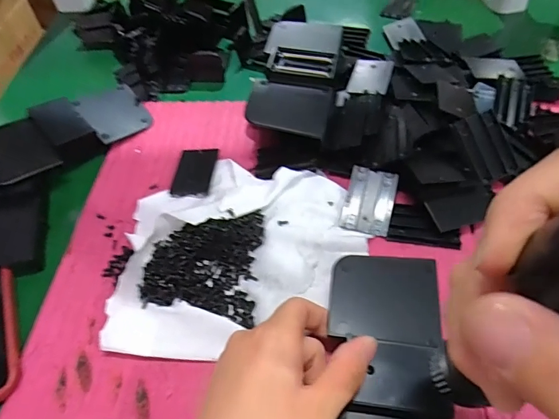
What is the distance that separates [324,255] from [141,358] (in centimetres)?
14.6

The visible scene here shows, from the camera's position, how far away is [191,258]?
32.9 cm

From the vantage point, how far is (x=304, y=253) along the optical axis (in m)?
0.327

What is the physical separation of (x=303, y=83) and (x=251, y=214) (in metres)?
0.136

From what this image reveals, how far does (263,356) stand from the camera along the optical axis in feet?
0.698

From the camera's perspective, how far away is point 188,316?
30.3 cm

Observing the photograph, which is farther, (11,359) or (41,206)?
(41,206)

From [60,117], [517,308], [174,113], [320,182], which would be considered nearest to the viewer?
[517,308]

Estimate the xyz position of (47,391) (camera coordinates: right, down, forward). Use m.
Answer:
(-0.151, 0.119, 0.283)

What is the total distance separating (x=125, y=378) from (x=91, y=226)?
0.444ft

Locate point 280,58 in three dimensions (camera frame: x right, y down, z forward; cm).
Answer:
(0.1, -14.0, 40.3)

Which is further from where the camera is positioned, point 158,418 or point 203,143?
point 203,143

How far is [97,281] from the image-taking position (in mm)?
329

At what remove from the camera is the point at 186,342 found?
0.292 meters

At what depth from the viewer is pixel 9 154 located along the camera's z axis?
1.264 feet

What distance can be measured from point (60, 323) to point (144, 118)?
0.219 meters

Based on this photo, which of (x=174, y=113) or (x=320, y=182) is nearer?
(x=320, y=182)

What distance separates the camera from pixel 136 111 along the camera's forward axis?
1.459 feet

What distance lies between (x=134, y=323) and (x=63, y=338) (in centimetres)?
5.2

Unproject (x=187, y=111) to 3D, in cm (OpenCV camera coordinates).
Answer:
(-9.6, -10.2, 45.2)

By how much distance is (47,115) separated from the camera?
1.317ft

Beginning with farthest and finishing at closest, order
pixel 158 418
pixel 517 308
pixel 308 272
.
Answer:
1. pixel 308 272
2. pixel 158 418
3. pixel 517 308

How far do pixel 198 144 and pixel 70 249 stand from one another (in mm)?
147
